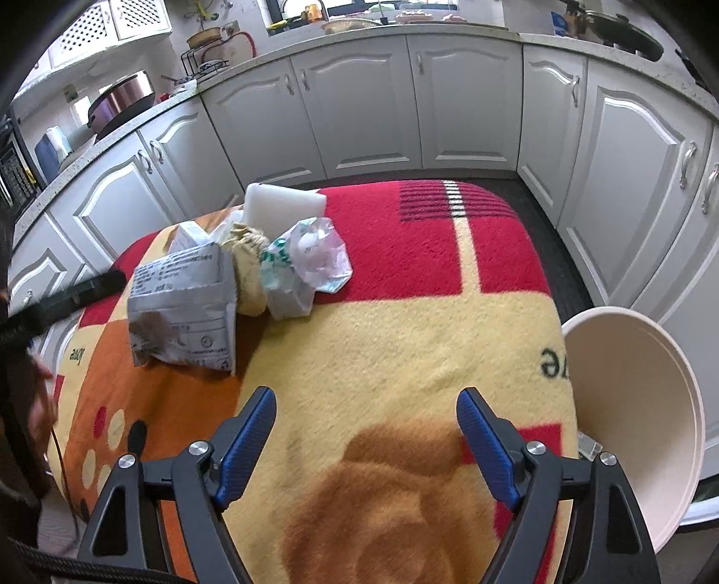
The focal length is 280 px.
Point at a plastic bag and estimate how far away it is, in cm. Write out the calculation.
Location: (308, 260)
Opposite edges: (278, 237), (319, 291)
Size in the image = √((319 - 278)² + (291 - 237)²) = 68 px
Actual size ≈ 4.1 cm
Depth = focal length × actual size / size in the image = 280 × 4.1 / 68 = 16.9 cm
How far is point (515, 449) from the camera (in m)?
0.070
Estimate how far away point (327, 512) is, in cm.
10.5
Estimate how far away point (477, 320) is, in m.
0.145
